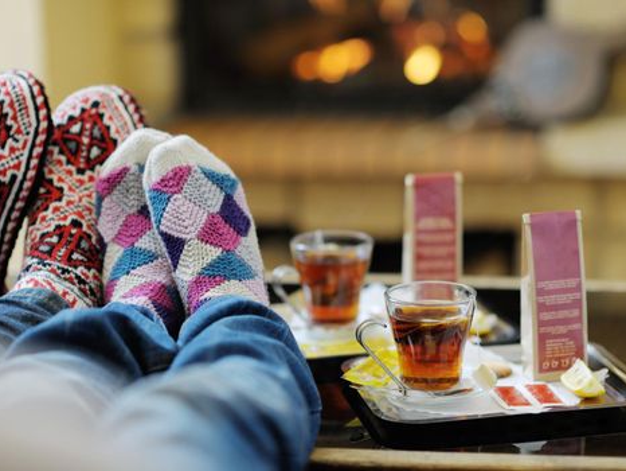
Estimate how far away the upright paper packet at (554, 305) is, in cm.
160.5
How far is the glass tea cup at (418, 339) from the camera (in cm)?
155.3
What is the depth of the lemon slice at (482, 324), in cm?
176.4
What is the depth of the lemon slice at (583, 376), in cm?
156.9
